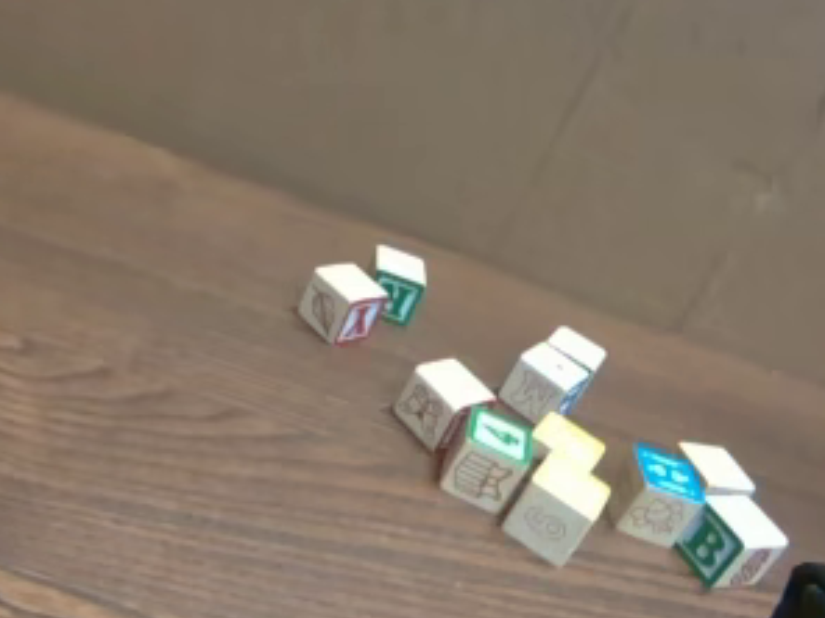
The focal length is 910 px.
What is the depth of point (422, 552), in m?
0.366
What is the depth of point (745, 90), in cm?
57.7
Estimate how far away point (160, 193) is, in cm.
56.1
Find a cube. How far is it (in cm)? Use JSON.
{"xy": [731, 547], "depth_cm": 40.2}
